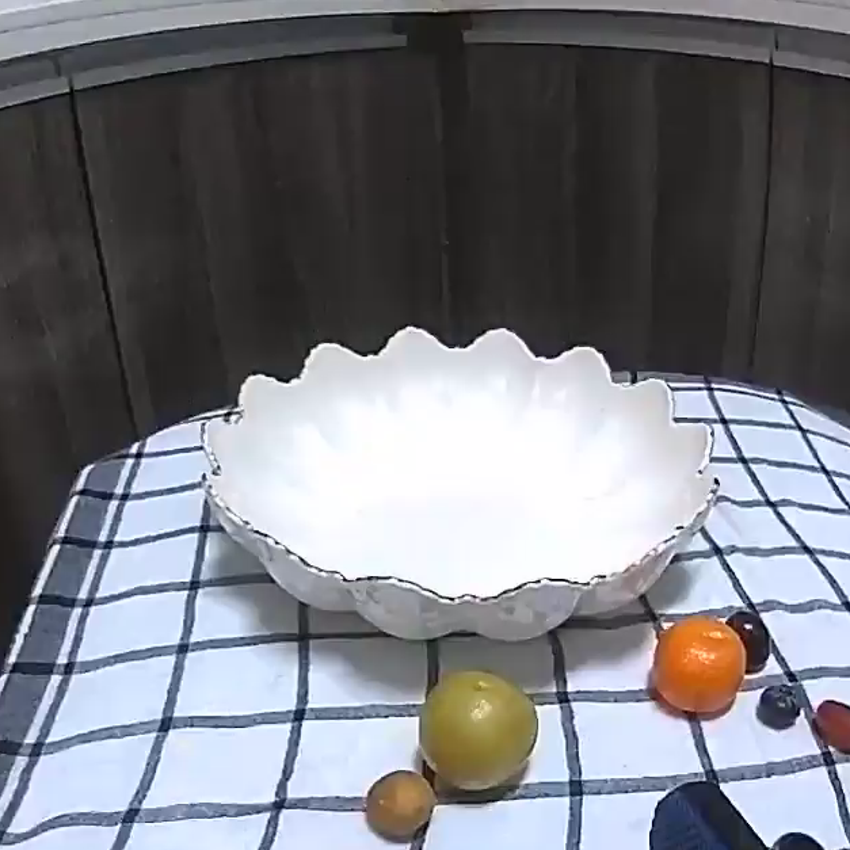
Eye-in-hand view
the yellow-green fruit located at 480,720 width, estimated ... 1.8 inches
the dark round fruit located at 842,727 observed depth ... 12.1 inches
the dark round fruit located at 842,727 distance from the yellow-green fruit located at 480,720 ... 6.7 inches
